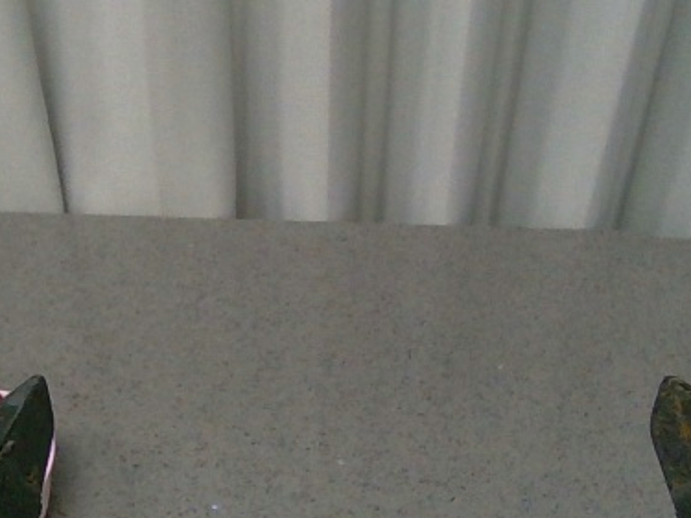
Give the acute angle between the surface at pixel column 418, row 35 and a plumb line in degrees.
around 1 deg
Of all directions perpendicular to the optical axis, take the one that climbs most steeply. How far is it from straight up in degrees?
around 33 deg
